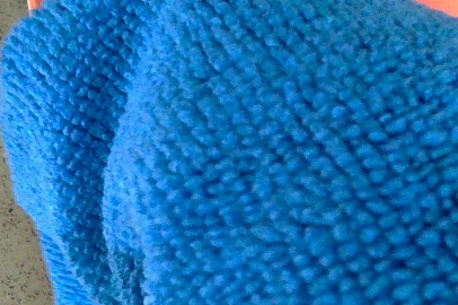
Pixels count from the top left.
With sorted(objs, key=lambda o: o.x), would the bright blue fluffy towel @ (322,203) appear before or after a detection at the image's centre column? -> after
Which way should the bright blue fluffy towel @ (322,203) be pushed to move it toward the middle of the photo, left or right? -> left
